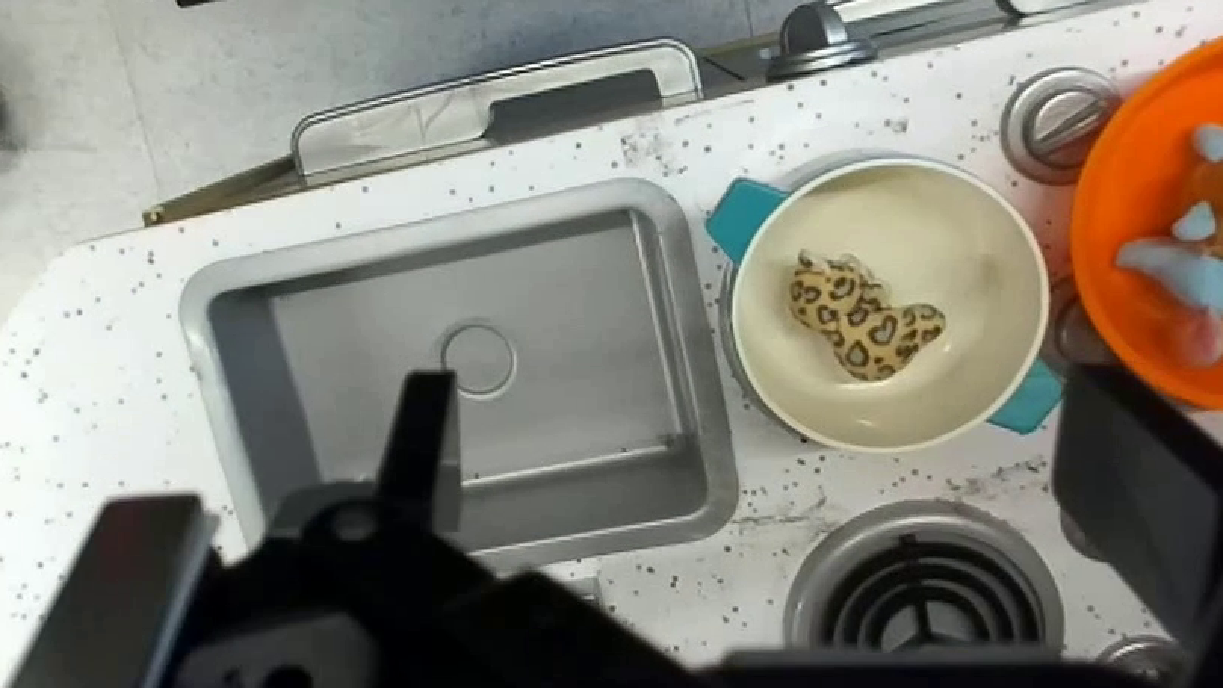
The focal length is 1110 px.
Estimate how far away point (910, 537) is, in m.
0.565
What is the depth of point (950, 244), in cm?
49.7
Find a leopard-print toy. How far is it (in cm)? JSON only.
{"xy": [836, 298], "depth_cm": 49.8}
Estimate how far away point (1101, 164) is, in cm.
47.4
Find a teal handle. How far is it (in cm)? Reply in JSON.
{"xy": [749, 200], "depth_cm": 49.0}
